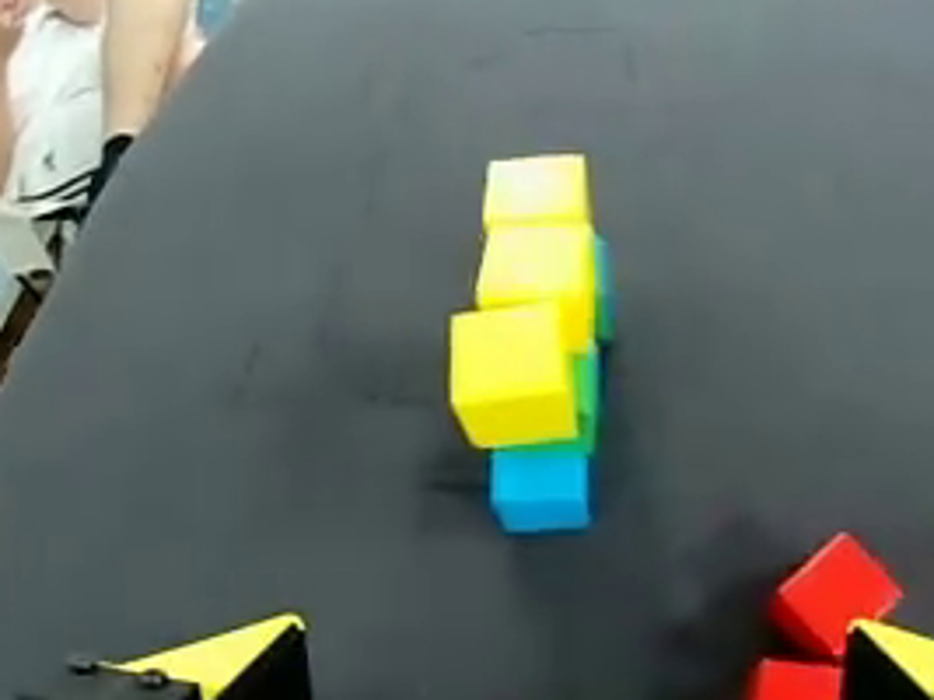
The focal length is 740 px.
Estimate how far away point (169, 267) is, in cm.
36.9
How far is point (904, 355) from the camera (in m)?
0.289
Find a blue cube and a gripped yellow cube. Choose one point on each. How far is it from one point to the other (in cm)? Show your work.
Blue cube: at (543, 484), depth ≈ 24.4 cm
Gripped yellow cube: at (543, 187), depth ≈ 23.5 cm
Offset in the image plane ≈ 9.8 cm
Depth offset = 24.4 - 23.5 = 0.9 cm
Straight-line distance = sqrt(offset in the image plane^2 + depth offset^2) = sqrt(9.8^2 + 0.9^2) = 9.8 cm
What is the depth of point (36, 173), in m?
0.977
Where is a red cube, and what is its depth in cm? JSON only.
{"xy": [837, 589], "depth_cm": 21.5}
